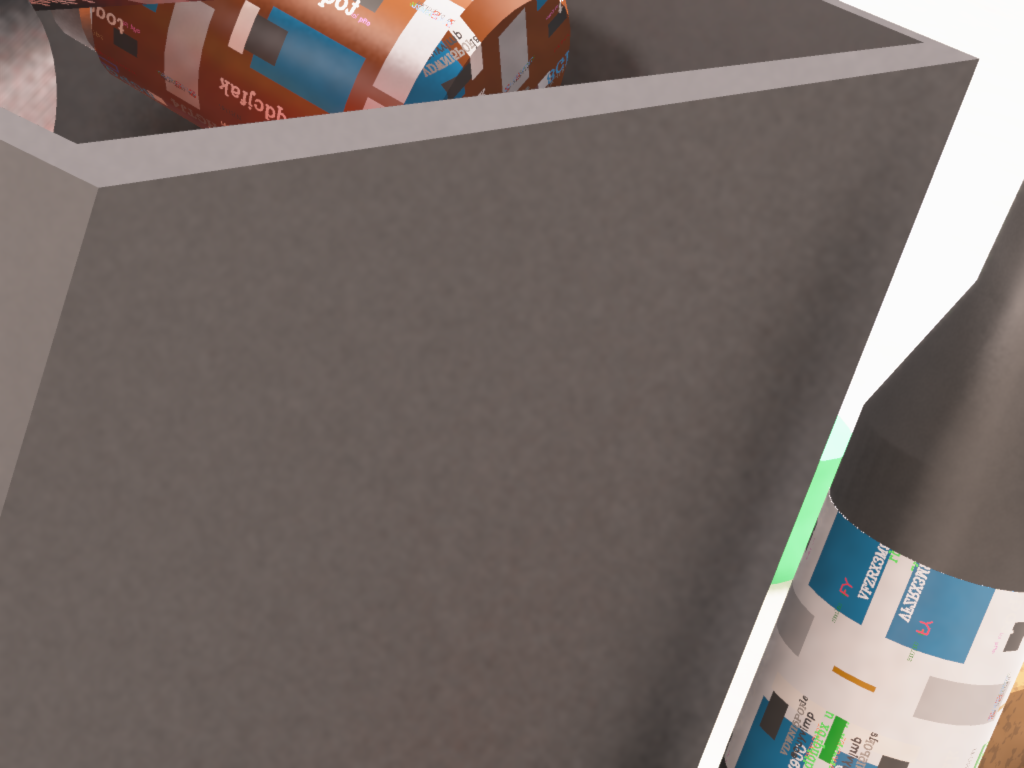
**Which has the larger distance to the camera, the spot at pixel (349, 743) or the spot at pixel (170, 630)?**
The spot at pixel (349, 743).

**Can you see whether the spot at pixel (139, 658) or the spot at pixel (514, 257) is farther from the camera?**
The spot at pixel (514, 257).

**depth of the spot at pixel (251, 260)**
About 38.5 centimeters.

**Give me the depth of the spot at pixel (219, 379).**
About 39.2 centimeters.

